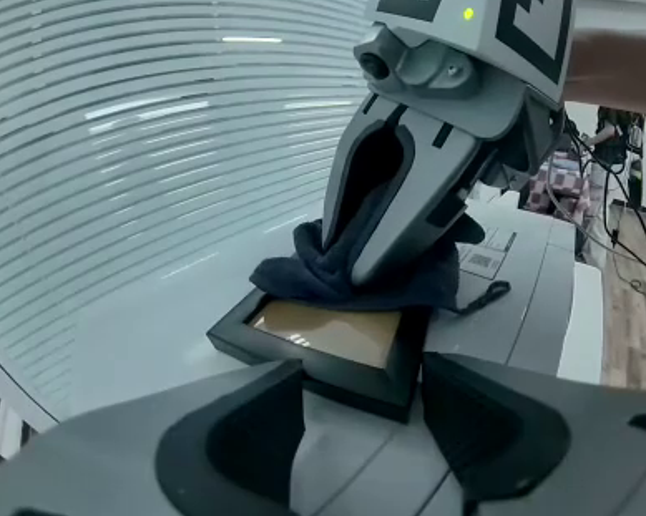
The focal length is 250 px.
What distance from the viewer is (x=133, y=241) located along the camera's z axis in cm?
37.3

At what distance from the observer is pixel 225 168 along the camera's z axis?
434mm

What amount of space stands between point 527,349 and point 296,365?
0.410 ft

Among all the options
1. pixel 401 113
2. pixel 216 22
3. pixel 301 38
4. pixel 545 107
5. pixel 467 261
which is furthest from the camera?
pixel 301 38

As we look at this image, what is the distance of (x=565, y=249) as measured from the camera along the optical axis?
0.171 meters

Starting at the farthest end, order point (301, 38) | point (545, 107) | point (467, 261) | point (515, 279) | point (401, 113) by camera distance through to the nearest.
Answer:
point (301, 38)
point (467, 261)
point (515, 279)
point (401, 113)
point (545, 107)

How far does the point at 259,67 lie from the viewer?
0.397 m

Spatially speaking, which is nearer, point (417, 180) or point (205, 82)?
point (417, 180)

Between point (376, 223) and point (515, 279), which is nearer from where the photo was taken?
point (376, 223)

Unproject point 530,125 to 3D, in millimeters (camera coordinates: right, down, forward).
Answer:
(84, -53, 72)

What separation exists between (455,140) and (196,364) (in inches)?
7.31

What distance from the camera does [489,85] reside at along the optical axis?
0.071 meters

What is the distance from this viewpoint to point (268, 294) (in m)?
0.162

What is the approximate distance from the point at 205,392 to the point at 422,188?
0.114 m

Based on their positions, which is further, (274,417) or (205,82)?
(205,82)

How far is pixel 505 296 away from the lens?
0.148 metres

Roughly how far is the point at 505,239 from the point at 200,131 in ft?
1.555

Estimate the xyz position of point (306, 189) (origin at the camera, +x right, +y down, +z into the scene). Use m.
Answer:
(-0.040, -0.156, 0.562)

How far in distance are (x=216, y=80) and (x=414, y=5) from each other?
0.426 metres

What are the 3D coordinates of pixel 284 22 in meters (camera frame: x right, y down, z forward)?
(-0.092, -0.469, 0.380)

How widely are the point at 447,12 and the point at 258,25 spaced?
1.625 feet

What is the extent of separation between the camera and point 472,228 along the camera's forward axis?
0.154m

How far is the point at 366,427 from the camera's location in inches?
3.95
